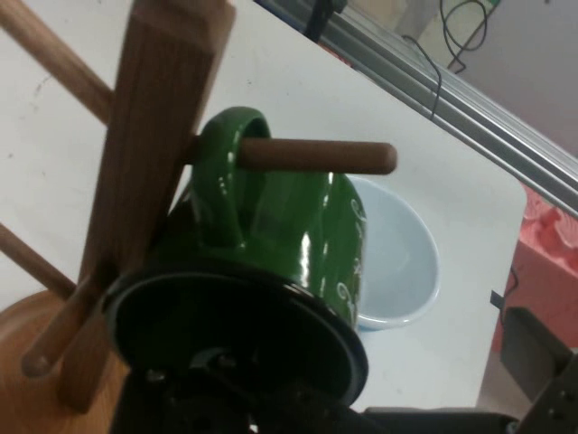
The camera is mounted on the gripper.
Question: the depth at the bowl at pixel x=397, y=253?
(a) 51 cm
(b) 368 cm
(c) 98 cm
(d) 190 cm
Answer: (a)

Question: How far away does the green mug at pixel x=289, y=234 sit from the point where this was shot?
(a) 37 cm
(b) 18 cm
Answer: (b)

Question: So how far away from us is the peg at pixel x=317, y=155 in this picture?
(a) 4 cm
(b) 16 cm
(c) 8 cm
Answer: (b)

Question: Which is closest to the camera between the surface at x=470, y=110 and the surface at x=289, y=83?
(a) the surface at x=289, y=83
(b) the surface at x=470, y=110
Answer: (a)

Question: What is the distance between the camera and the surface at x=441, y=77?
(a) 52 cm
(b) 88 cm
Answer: (b)

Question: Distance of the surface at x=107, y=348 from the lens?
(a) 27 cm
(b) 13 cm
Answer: (a)

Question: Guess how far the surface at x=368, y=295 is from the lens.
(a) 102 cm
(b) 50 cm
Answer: (b)

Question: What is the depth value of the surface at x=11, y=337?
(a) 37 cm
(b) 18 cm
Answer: (a)

